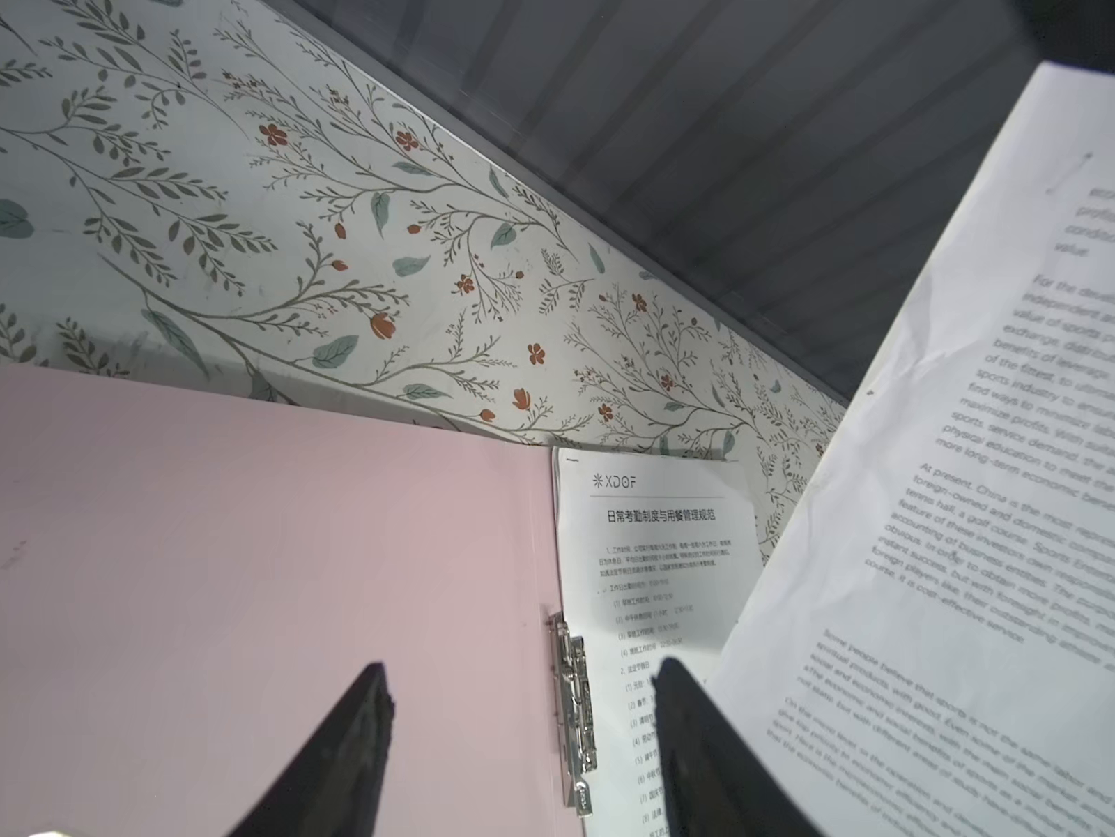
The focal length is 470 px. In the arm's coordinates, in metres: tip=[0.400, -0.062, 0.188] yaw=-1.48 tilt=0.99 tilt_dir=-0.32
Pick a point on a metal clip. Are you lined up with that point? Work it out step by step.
Metal clip: at (569, 646)
Spot straight below the gripper: (331, 660)
Error right in the image ~ 0.142 m
Error up in the image ~ 0.004 m
Image right, in the arm's axes = (cos(yaw), sin(yaw)) = (cos(-1.48), sin(-1.48)) = (0.091, -0.996)
Image up, in the arm's axes = (-sin(yaw), cos(yaw)) = (0.996, 0.091)
Move = error right * image right + error up * image up = 0.142 * (0.091, -0.996) + 0.004 * (0.996, 0.091) = (0.017, -0.141) m
Goal = tip + move = (0.400, -0.062) + (0.017, -0.141) = (0.417, -0.203) m
Distance to move = sqrt(0.017**2 + (-0.141)**2) = 0.142 m
Lined up (within 0.02 m)? 0.142 >= 0.02, so no
